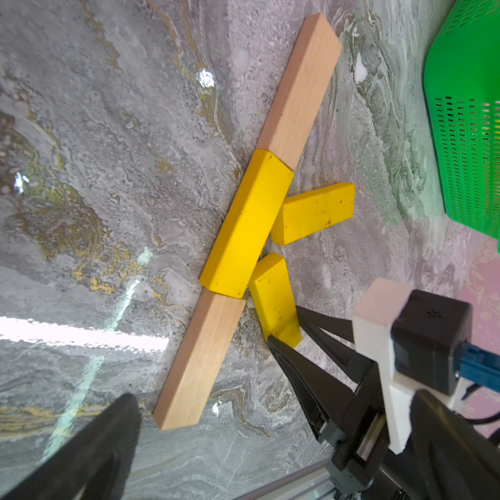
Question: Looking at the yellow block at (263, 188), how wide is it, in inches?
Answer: 1.2 inches

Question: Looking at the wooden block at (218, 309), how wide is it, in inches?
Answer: 1.3 inches

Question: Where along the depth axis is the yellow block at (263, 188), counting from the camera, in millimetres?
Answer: 182 millimetres

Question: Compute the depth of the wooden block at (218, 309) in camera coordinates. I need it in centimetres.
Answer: 18.5 centimetres

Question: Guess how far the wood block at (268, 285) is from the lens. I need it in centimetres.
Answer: 21.1 centimetres

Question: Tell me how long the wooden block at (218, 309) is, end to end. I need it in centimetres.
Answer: 8.9 centimetres

